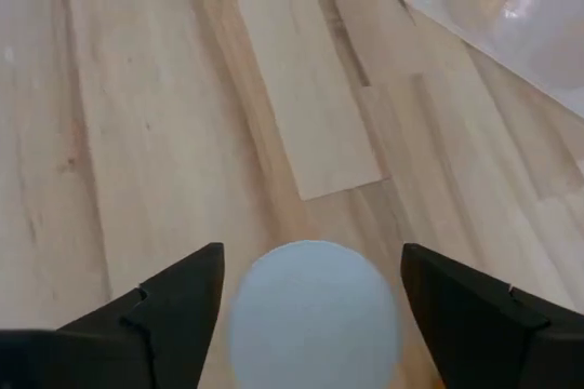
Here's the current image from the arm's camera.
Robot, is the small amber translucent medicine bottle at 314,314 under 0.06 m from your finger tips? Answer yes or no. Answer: Yes
